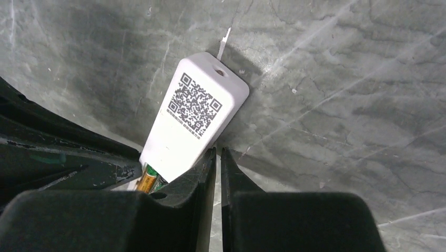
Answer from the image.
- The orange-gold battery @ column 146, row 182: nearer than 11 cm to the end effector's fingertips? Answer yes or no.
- Yes.
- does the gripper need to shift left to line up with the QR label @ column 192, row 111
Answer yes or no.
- Yes.
